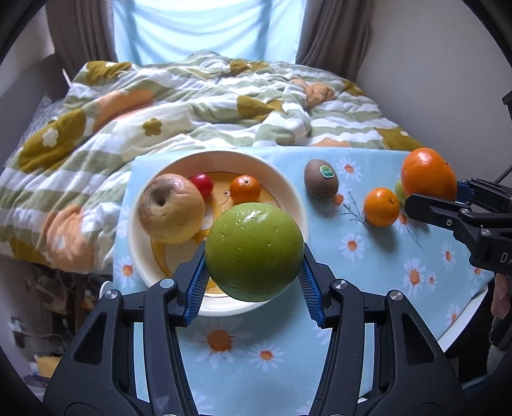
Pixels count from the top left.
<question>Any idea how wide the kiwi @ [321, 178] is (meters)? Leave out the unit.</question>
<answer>0.048</answer>
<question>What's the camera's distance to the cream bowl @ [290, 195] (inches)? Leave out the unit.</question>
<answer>9.2</answer>
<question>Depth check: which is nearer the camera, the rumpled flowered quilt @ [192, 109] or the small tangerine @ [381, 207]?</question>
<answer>small tangerine</answer>
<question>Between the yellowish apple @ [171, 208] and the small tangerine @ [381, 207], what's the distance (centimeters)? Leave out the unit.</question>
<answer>25.3</answer>
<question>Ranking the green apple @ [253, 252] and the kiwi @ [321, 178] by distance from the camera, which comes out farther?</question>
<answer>kiwi</answer>
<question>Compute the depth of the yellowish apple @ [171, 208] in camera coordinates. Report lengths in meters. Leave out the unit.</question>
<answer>0.167</answer>
